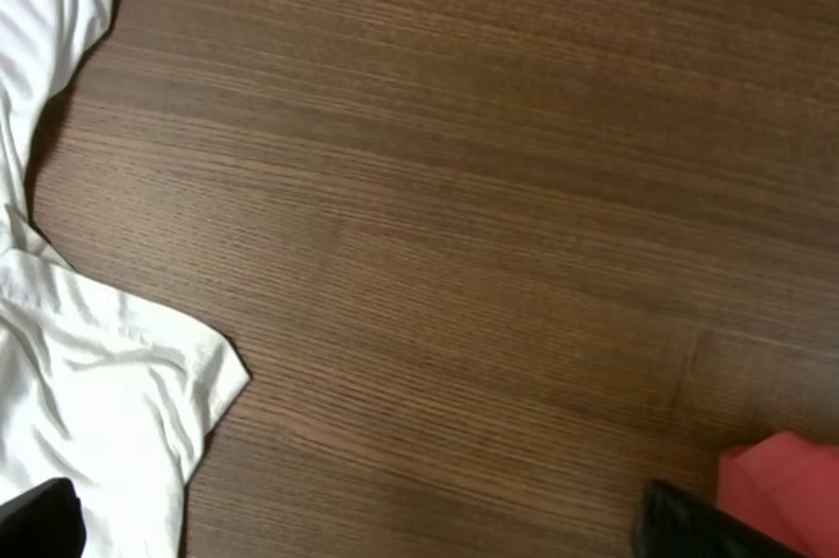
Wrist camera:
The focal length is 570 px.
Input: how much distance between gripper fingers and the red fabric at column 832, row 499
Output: I estimate 9.5 inches.
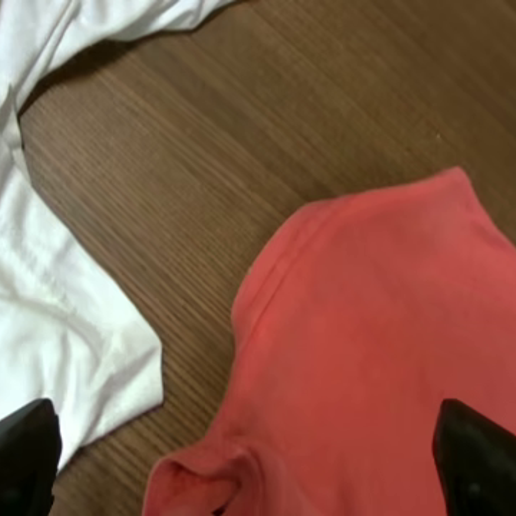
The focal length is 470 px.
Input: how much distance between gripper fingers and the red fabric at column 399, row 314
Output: I estimate 5.3 inches.
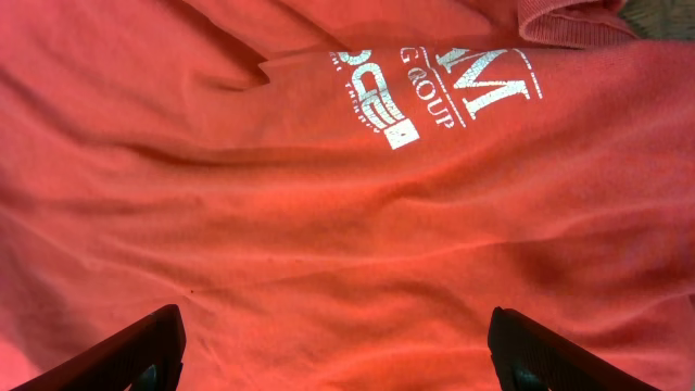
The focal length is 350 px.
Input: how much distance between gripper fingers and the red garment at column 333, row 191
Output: I estimate 4.4 inches.
